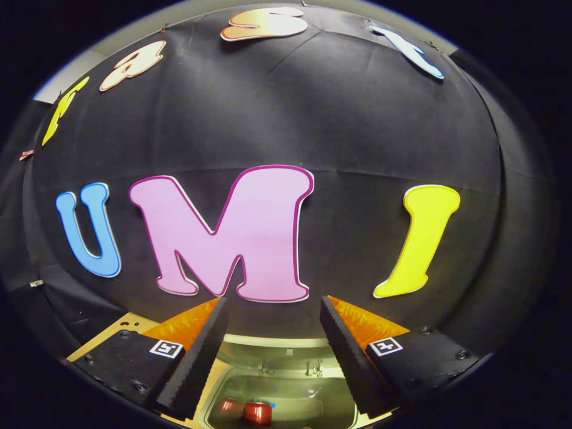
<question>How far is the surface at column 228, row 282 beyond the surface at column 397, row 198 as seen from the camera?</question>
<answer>5.6 cm behind.</answer>
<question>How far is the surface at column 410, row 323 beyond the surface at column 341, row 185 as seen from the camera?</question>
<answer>14.8 cm behind.</answer>
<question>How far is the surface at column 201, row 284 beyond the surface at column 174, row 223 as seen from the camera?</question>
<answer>4.7 cm behind.</answer>
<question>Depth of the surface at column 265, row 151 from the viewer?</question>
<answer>About 27.3 cm.</answer>
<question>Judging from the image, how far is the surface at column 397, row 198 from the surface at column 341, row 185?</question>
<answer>About 10.8 cm.</answer>
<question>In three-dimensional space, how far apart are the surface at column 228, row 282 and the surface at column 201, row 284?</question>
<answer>About 6.5 cm, straight-line.</answer>
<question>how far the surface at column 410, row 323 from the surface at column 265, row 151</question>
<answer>70.4 cm</answer>
